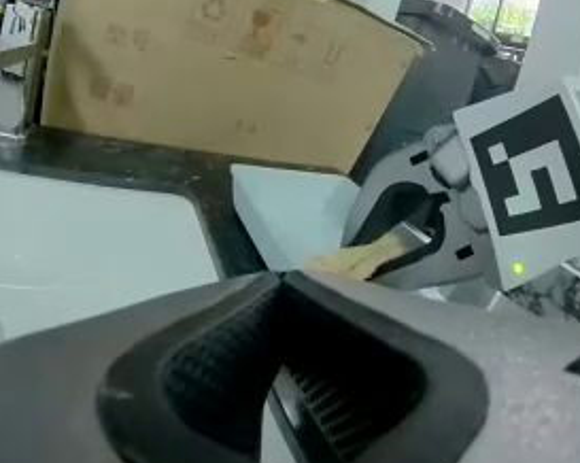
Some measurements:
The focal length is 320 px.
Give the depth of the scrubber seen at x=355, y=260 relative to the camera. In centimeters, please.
24.2cm
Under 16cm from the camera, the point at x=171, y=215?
no
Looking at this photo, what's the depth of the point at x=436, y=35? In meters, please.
0.863m
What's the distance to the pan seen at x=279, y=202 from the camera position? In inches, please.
14.7in
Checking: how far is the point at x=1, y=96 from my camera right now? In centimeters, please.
24.7cm
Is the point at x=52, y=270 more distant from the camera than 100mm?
yes
